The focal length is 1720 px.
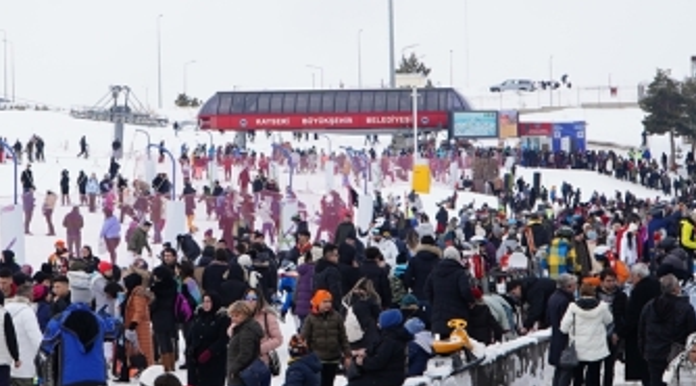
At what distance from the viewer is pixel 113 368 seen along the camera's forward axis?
19.1 m

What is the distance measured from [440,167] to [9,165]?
1493 cm

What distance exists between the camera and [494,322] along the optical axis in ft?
61.3

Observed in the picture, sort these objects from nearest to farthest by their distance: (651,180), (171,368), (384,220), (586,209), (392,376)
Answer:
(392,376) → (171,368) → (384,220) → (586,209) → (651,180)

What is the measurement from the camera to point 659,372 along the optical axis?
15.7 metres

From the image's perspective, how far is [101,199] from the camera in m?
32.5

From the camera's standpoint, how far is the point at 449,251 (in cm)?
1767

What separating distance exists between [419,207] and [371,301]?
101ft

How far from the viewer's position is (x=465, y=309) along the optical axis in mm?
17926

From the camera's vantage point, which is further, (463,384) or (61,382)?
(463,384)

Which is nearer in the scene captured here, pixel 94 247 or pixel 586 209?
pixel 94 247

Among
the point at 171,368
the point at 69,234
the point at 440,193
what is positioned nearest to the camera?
the point at 171,368

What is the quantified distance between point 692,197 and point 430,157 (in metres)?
12.6

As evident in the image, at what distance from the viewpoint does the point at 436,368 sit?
15539 mm

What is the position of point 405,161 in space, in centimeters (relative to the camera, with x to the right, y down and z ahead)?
(182, -100, 5510)

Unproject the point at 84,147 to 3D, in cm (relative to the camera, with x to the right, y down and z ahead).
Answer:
(-969, -168, 6268)

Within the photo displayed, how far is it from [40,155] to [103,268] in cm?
4174

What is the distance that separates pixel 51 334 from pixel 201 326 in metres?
1.91

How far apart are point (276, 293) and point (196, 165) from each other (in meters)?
28.1

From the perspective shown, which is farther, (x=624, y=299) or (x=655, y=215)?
(x=655, y=215)

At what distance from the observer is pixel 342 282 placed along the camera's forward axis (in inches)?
742

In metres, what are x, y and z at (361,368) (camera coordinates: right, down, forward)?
(0.11, 1.50, 14.79)

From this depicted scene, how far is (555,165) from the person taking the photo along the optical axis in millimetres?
72480
